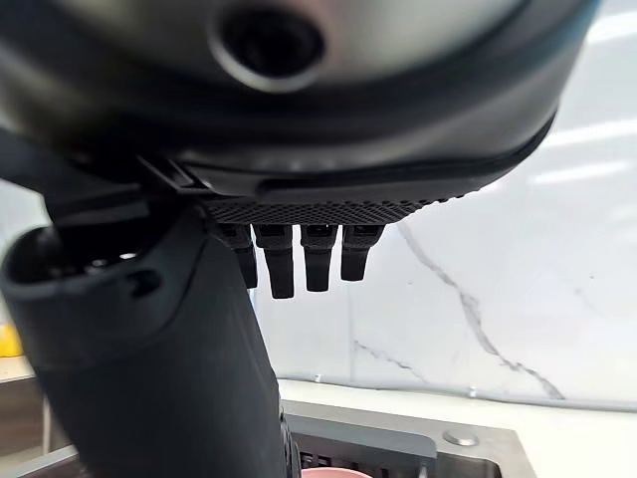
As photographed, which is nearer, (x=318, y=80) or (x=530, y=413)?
(x=318, y=80)

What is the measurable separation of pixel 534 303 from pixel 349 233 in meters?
0.388

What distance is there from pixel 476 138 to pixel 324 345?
0.517 meters

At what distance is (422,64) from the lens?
0.142 feet

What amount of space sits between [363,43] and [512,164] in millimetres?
42

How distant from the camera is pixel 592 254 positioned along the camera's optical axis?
0.369m

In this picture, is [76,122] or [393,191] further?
[393,191]

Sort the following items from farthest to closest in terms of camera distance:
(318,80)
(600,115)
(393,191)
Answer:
(600,115)
(393,191)
(318,80)

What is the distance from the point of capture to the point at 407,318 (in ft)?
1.544

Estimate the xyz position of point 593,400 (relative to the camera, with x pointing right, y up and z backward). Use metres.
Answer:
(0.342, -0.186, -0.369)

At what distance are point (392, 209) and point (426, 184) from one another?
21 mm

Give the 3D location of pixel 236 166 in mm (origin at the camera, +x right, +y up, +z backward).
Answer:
(-15, 15, -55)

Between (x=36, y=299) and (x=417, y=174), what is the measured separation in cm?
6.7

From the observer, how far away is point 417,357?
46.3cm

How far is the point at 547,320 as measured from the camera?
39.0 cm

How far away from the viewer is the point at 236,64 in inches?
1.67

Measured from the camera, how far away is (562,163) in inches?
15.03

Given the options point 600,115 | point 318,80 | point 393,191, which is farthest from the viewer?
point 600,115

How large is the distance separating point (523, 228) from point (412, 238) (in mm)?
142

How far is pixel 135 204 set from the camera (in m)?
0.053

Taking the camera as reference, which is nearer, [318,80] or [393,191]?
[318,80]

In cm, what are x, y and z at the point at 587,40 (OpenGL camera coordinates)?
(33.6, 26.1, -36.6)

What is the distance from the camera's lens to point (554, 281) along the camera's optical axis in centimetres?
38.7
